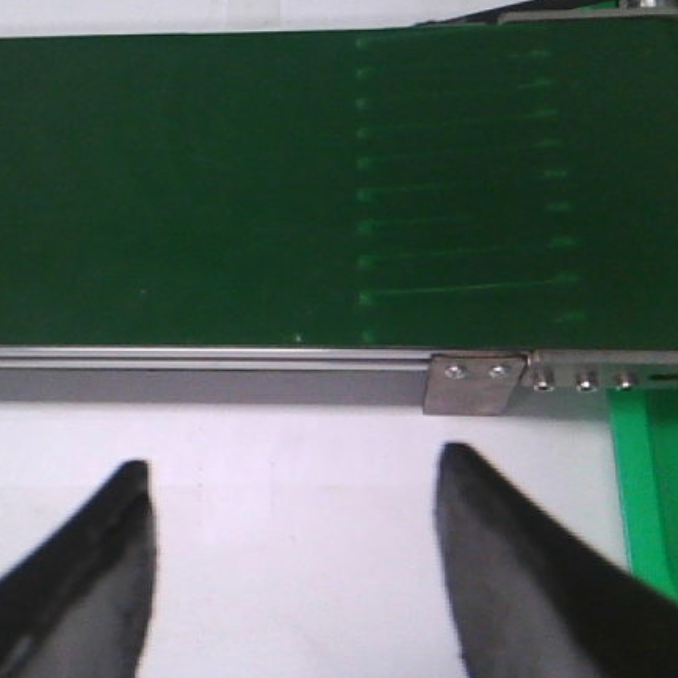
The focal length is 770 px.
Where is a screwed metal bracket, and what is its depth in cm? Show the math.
Location: (476, 382)
Edges: (426, 385), (517, 385)
Span in the image = 517 - 426 = 91 px
Physical span ≈ 3.4 cm
Depth = focal length × physical span / span in the image = 770 × 3.4 / 91 = 28.8 cm
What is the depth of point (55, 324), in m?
0.29
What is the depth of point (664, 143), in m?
0.30
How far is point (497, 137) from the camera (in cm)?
31.2
